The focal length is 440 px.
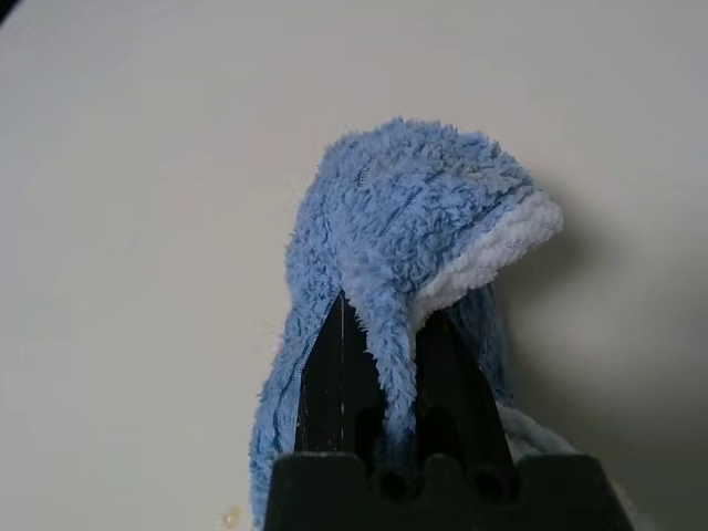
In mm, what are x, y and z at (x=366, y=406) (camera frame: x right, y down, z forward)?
(3, 25, 77)

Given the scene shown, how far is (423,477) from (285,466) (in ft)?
0.06

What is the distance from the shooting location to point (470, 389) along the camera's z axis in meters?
0.08

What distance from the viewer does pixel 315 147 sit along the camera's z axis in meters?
0.20

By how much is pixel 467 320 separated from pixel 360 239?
4.0cm

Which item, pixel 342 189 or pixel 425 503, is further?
pixel 342 189

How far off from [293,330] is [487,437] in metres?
0.06

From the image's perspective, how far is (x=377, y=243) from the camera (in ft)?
0.32

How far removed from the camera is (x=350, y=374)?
0.08 metres

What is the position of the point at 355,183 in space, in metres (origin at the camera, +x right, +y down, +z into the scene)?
(0.002, -0.021, 0.112)

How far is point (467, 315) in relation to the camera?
0.387 feet

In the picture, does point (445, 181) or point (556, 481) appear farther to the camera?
point (445, 181)

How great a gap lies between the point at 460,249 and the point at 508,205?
0.01 meters

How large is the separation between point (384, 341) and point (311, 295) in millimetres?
34

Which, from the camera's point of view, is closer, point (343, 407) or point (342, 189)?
point (343, 407)

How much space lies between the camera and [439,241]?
9.6cm

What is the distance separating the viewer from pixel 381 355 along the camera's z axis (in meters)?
0.08

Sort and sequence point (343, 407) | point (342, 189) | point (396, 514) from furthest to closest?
1. point (342, 189)
2. point (343, 407)
3. point (396, 514)

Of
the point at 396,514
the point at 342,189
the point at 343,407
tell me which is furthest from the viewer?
the point at 342,189

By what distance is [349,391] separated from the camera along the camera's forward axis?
80 mm

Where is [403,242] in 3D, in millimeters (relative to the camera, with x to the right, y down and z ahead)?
(12, -5, 96)

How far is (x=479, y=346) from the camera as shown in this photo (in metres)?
0.12
